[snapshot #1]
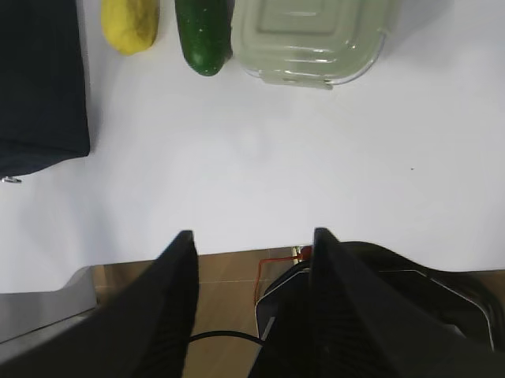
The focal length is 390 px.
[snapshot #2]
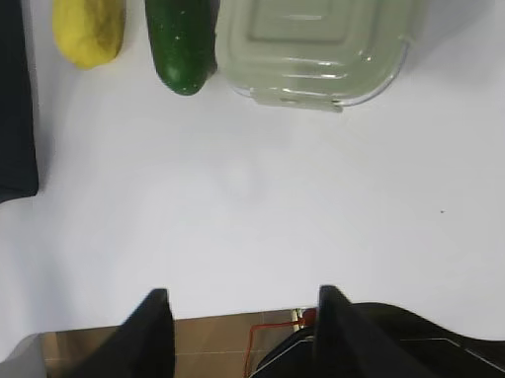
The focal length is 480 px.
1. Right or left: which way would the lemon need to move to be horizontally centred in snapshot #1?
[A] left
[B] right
B
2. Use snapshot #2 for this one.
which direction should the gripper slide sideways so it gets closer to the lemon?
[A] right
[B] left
B
